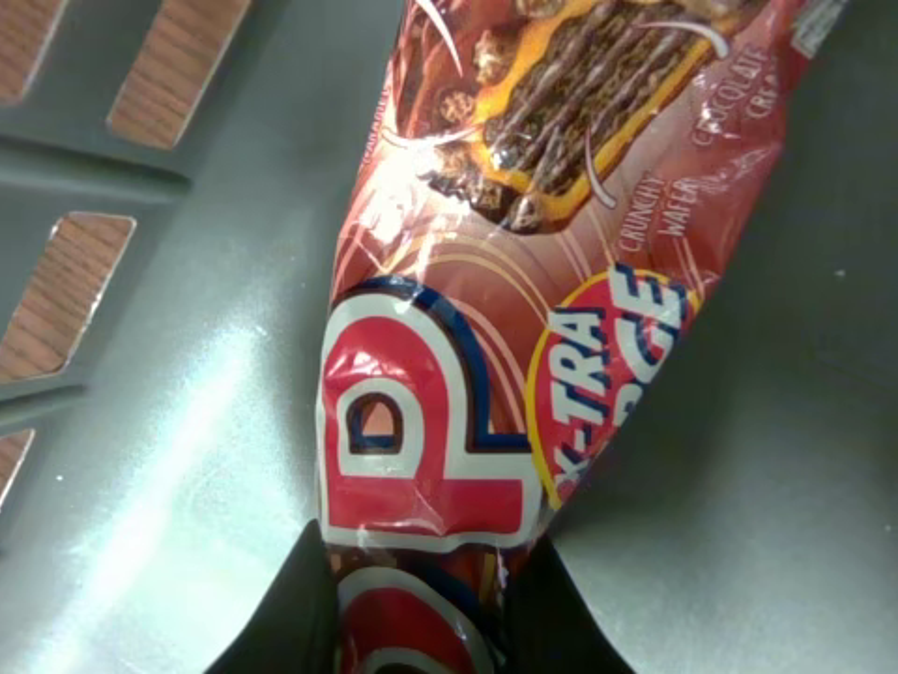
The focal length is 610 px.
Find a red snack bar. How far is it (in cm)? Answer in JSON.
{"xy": [575, 146], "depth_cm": 6.1}
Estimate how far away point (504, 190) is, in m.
0.063
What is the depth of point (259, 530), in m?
0.105
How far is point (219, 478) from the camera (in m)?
0.104
